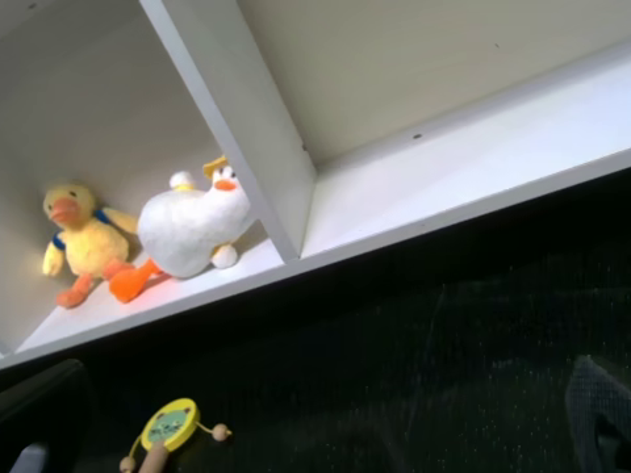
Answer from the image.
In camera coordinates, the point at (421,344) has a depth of 322 mm.
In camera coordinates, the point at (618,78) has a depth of 355 mm.
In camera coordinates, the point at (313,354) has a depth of 363 mm.
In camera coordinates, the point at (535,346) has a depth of 282 mm.
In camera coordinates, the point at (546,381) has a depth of 259 mm.
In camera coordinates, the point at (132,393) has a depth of 424 mm.
